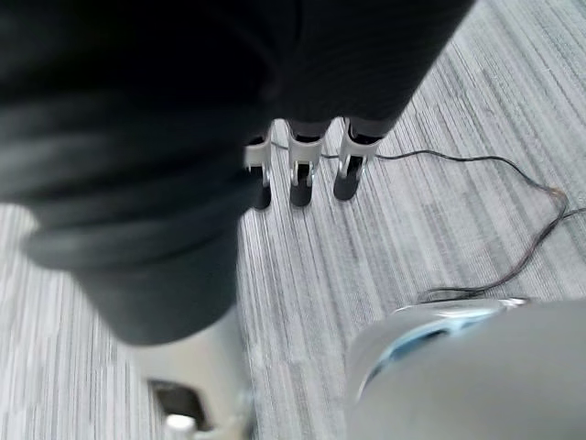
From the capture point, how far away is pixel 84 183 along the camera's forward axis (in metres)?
0.045

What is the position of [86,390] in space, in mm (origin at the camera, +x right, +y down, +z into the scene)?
(-639, 504, 874)

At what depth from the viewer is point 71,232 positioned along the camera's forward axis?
0.049 meters

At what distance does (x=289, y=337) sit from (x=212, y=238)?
0.620 meters

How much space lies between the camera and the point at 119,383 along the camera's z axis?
815mm

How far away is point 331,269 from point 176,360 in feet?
1.894

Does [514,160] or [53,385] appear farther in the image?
[53,385]

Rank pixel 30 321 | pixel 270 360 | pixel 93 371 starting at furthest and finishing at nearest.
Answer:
pixel 30 321 → pixel 93 371 → pixel 270 360

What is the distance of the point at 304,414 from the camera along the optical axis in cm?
57.6

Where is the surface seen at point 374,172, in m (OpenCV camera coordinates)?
(0.201, -0.136, 0.642)

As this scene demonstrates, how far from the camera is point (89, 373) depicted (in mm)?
884

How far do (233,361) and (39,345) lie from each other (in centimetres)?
140.6

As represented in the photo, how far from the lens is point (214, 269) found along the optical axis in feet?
0.214

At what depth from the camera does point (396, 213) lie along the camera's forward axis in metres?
0.597

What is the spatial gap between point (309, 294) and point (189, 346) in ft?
1.915

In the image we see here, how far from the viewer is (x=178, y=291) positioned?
0.200ft

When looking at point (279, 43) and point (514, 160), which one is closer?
point (279, 43)

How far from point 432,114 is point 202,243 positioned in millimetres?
696

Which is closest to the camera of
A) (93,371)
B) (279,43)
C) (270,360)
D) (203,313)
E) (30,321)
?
(279,43)

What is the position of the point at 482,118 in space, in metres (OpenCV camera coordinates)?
(0.396, -0.228, 0.560)

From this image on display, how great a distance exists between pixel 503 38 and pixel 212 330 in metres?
0.815

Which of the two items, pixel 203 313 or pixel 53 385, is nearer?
pixel 203 313

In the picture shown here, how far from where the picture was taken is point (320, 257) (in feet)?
2.133
